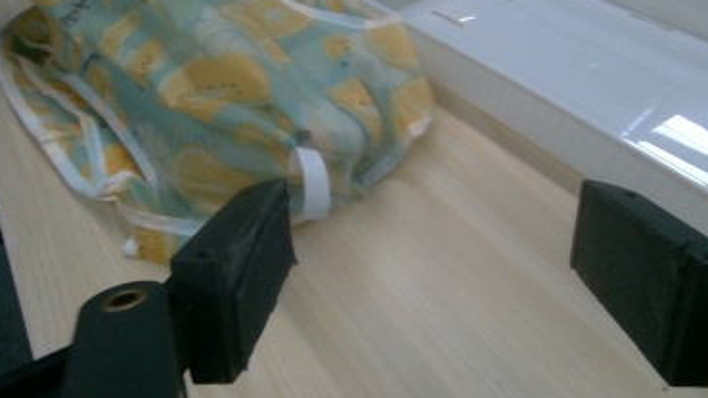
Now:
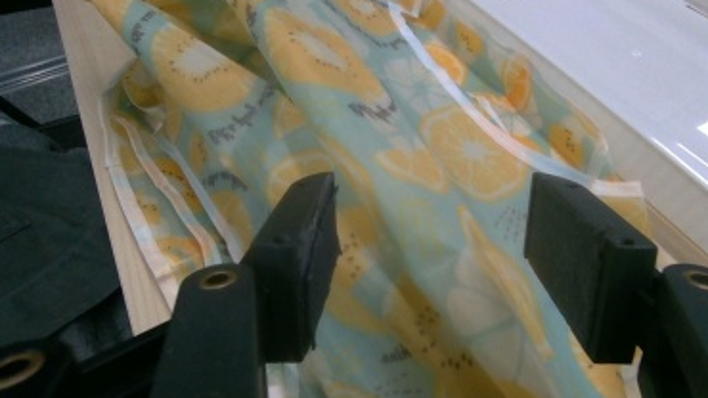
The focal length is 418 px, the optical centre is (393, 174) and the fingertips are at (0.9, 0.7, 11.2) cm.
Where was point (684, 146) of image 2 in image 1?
[651, 143]
